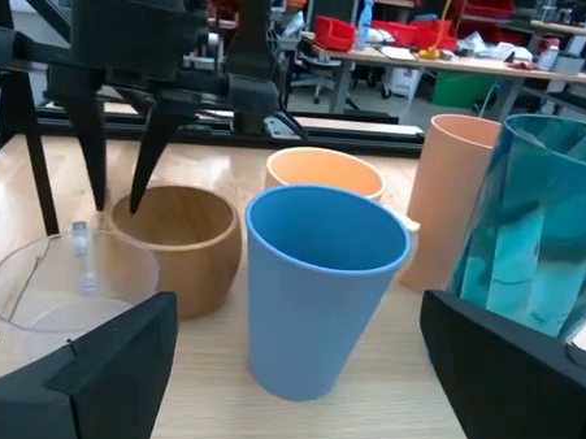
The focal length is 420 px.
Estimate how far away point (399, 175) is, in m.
0.658
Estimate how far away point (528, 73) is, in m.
2.360
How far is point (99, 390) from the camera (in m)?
0.065
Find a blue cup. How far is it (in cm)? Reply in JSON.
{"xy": [326, 238], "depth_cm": 25.2}
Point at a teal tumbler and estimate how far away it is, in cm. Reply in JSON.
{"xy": [572, 221], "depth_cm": 18.4}
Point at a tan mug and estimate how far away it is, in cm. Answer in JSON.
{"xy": [303, 164], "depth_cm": 33.6}
